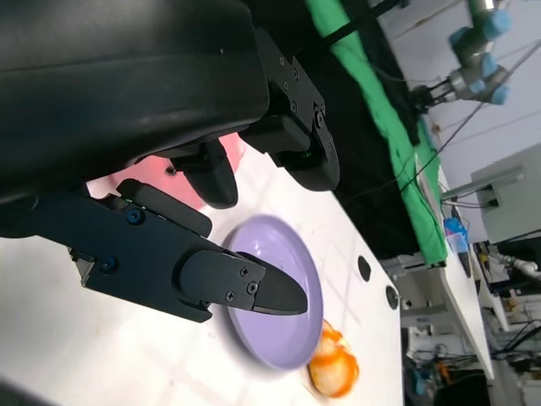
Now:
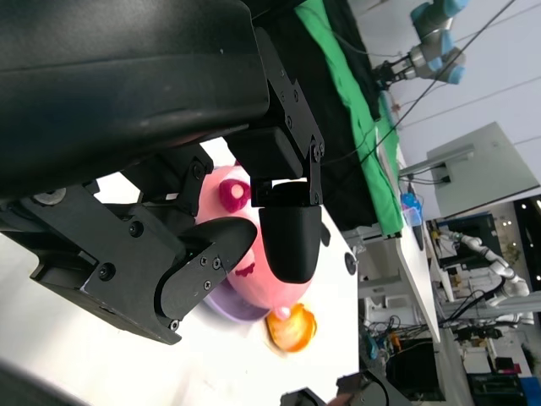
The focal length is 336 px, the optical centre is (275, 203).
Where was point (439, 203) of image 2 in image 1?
[486, 227]
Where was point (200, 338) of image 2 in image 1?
[245, 386]
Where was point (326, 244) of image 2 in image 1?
[367, 279]
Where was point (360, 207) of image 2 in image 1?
[401, 236]
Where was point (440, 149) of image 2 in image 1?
[486, 170]
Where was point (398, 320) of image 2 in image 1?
[445, 348]
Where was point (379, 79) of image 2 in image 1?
[417, 104]
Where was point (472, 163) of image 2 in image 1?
[522, 186]
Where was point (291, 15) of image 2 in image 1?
[326, 54]
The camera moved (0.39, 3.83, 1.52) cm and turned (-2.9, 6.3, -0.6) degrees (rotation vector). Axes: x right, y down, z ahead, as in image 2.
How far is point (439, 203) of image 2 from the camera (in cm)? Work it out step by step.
Match in image 1: (486, 227)
Lens distortion: small
Corrected for the turn = (486, 227) rotated by (2.9, -6.3, 0.6) degrees = (437, 211)
Shift in y = 211 − 203 = 8 px, too small to triangulate
Depth by eye ≈ 141.5 cm
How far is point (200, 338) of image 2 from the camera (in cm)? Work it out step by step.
Match in image 1: (245, 386)
Lens distortion: small
Corrected for the turn = (245, 386) rotated by (2.9, -6.3, 0.6) degrees = (207, 367)
Shift in y = 367 − 338 = 29 px
Pixels from centre = 367 − 203 = 164 px
Depth = (focal length × move down − pixels from centre × move ahead) ÷ shift = (336 × 3.83 − 164 × 1.52) ÷ 29 = (1286.88 − 249.28) ÷ 29 = 1037.6 ÷ 29 = 35.8 cm
